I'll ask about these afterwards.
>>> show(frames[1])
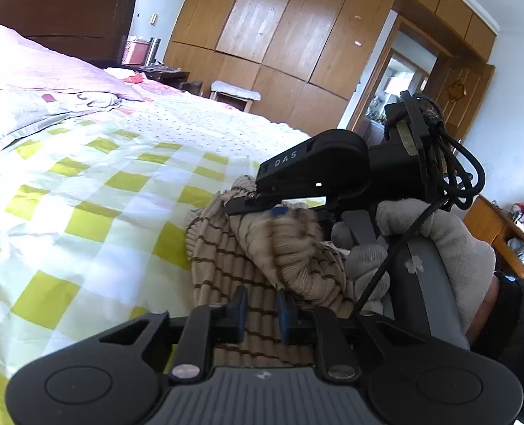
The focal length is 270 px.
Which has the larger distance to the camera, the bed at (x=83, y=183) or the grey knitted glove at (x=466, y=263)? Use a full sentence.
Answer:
Of the bed at (x=83, y=183) and the grey knitted glove at (x=466, y=263), the one farther from the camera is the bed.
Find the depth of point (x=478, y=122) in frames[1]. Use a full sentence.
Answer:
From the lens, point (x=478, y=122) in frames[1] is about 185.6 centimetres away.
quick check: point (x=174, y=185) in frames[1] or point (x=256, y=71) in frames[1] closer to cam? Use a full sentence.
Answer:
Of point (x=174, y=185) in frames[1] and point (x=256, y=71) in frames[1], the camera is closer to point (x=174, y=185) in frames[1].
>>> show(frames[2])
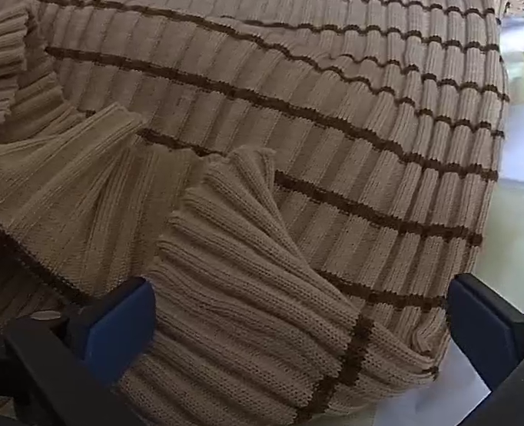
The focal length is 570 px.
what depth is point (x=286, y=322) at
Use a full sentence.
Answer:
Point (x=286, y=322) appears at a camera distance of 16.0 centimetres.
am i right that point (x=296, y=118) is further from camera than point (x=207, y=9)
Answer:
No.
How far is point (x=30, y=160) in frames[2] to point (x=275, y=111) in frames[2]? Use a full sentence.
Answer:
The segment joining point (x=30, y=160) in frames[2] and point (x=275, y=111) in frames[2] has a length of 9.3 centimetres.
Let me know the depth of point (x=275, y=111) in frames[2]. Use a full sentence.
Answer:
Looking through the camera, point (x=275, y=111) in frames[2] is about 21.5 centimetres away.
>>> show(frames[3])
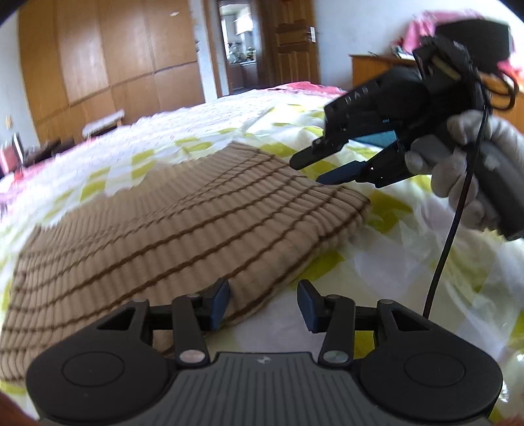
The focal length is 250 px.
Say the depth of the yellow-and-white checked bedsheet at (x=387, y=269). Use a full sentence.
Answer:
The camera sees the yellow-and-white checked bedsheet at (x=387, y=269) at a depth of 19.4 centimetres.
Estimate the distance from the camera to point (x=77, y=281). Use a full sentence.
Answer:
By my estimate, point (x=77, y=281) is 17.5 centimetres from the camera.
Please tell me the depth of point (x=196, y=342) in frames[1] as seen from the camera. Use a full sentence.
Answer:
The camera depth at point (x=196, y=342) in frames[1] is 7.0 centimetres.
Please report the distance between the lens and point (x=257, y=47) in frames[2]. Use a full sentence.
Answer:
From where the picture was taken, point (x=257, y=47) in frames[2] is about 23.4 centimetres away.
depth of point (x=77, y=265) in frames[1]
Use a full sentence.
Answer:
In camera coordinates, point (x=77, y=265) in frames[1] has a depth of 21.0 centimetres.
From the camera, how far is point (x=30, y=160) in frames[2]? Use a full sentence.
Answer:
The camera depth at point (x=30, y=160) in frames[2] is 17.7 centimetres.
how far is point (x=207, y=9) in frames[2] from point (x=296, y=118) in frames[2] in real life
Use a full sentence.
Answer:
Point (x=296, y=118) in frames[2] and point (x=207, y=9) in frames[2] sit about 9.8 centimetres from each other.
